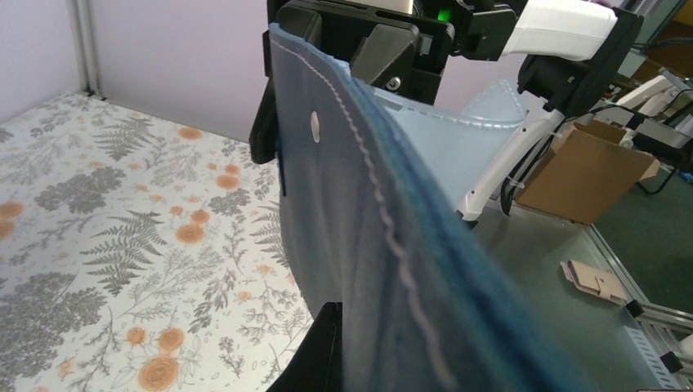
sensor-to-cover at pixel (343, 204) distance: 9 centimetres
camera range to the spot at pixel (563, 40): 36 centimetres
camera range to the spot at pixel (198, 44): 74 centimetres
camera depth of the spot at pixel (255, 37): 73 centimetres
